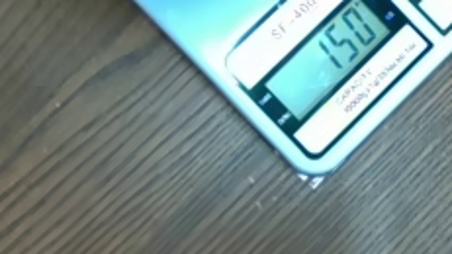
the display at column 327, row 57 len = 5.1cm.
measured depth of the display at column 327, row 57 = 25.3cm.
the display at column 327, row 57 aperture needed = 2.0cm.
